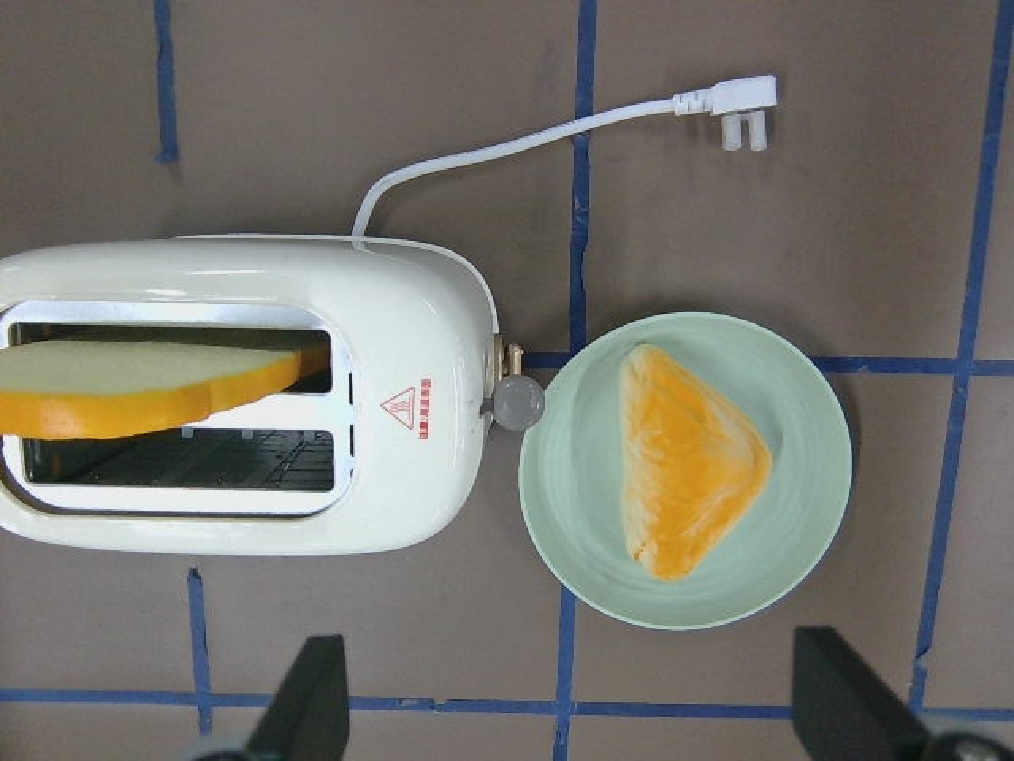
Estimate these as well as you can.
How wide does the hand have to open to take the grey knob at pixel (518, 397)? Report lengths in cm. Just the number. Answer: 2.2
How far apart are the white toaster at pixel (357, 460) and the grey knob at pixel (518, 397) in real space, point to point? Report lengths in cm. Just the number. Answer: 7.2
